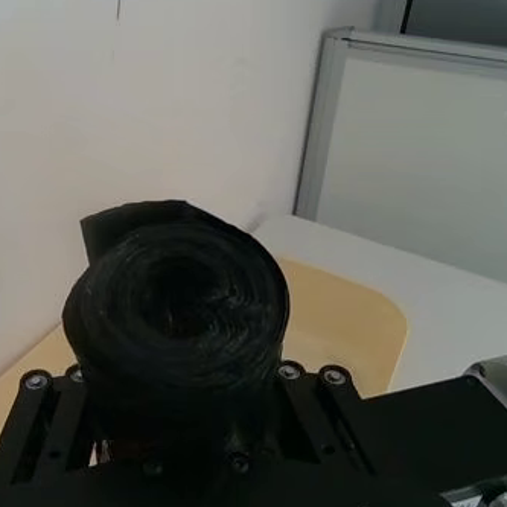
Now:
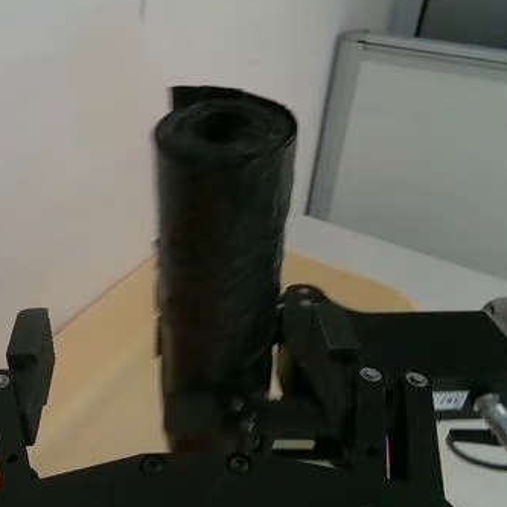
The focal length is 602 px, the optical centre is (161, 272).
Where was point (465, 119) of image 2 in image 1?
[451, 116]
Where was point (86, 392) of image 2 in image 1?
hidden
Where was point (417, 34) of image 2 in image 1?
[404, 28]
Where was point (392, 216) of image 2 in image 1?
[380, 215]
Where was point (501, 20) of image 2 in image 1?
[488, 15]
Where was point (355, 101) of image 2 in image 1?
[341, 99]
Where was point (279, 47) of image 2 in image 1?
[262, 47]
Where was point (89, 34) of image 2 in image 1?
[60, 40]
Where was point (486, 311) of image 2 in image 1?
moved
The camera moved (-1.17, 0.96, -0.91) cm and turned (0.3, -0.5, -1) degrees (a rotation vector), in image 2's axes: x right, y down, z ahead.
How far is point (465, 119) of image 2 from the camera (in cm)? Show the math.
Match in image 1: (451, 116)
Lens distortion: small
With the camera's turn undone = (451, 116) rotated by (-0.3, 0.5, 1) degrees = (460, 124)
Shift in x = 460 - 465 = -5 px, too small to triangulate
Estimated depth ≈ 87.7 cm
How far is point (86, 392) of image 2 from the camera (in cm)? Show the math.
Match in image 1: hidden, so can't triangulate
Estimated depth ≈ 55.9 cm
